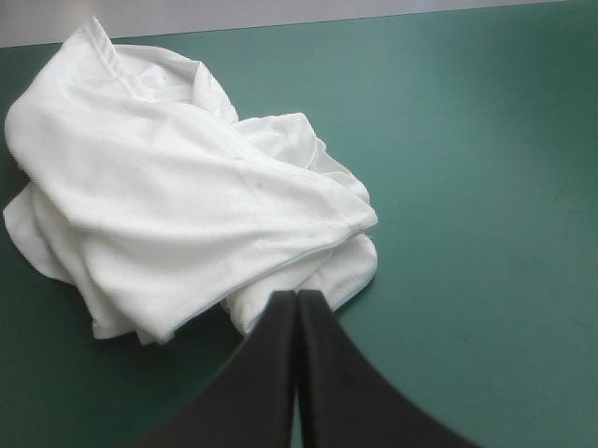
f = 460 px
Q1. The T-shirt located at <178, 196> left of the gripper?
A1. Yes

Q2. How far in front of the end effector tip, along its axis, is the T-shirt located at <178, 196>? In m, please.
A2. Estimated 0.175 meters.

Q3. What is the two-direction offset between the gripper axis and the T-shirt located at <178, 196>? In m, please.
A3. Go 0.074 meters to the left and 0.029 meters down.

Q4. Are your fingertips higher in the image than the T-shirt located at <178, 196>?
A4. No.

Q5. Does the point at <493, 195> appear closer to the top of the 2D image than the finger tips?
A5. Yes.

